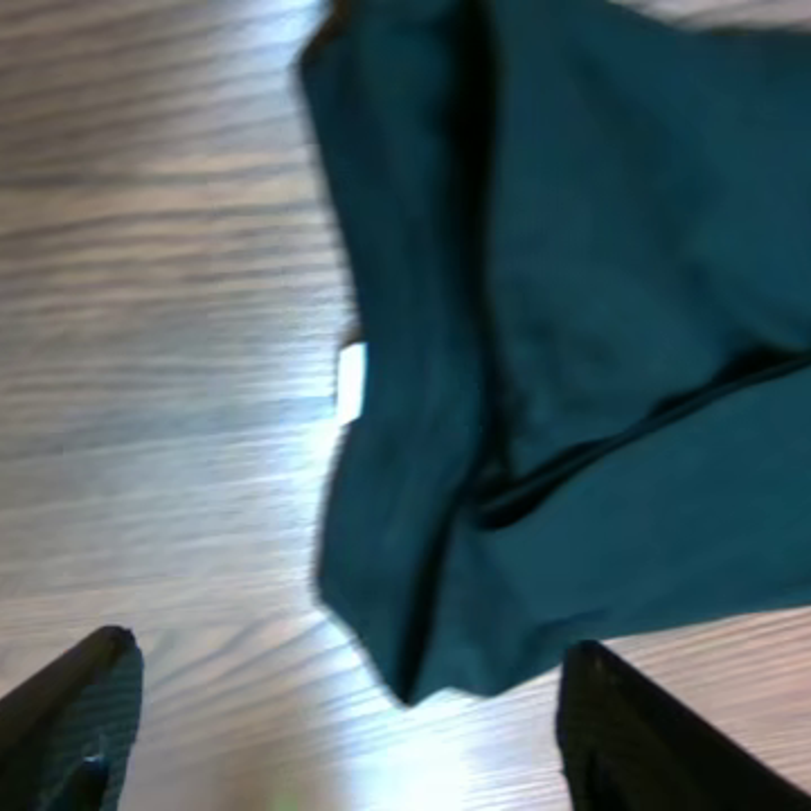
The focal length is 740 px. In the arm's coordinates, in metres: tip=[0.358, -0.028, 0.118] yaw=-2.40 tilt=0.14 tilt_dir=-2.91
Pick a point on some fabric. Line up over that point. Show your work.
Fabric: at (708, 237)
Going straight down, the gripper lands at: (295, 301)
Error right in the image ≈ 0.114 m
Error up in the image ≈ 0.016 m
Image right, in the arm's axes = (cos(yaw), sin(yaw)) = (cos(-2.40), sin(-2.40)) = (-0.737, -0.675)
Image up, in the arm's axes = (-sin(yaw), cos(yaw)) = (0.675, -0.737)
Move = error right × image right + error up × image up = 0.114 × (-0.737, -0.675) + 0.016 × (0.675, -0.737) = (-0.073, -0.089) m
New position = tip + move = (0.358, -0.028) + (-0.073, -0.089) = (0.285, -0.117) m
Length of the move = √((-0.073)² + (-0.089)²) = 0.115 m
Lined up to begin with (within 0.02 m)? 0.115 ≥ 0.02, so no
